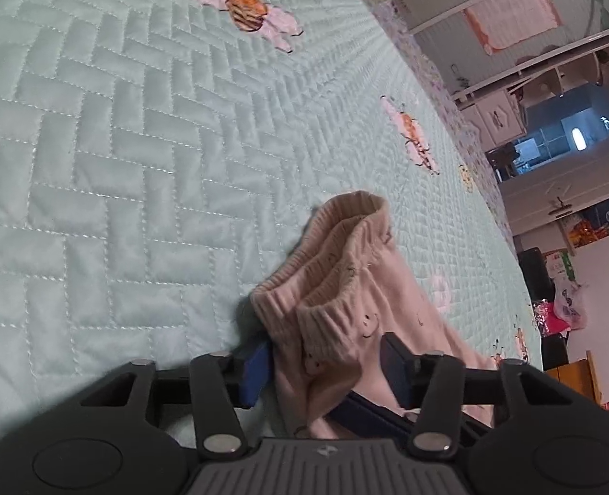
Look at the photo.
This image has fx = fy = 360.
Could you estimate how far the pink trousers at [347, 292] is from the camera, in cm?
14.6 cm

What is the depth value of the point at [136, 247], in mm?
128 mm

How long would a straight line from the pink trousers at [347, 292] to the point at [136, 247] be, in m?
0.087 m

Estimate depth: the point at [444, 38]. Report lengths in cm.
192.0 cm

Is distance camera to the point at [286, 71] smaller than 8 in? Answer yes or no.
No

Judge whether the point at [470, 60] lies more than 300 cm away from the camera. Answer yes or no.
No

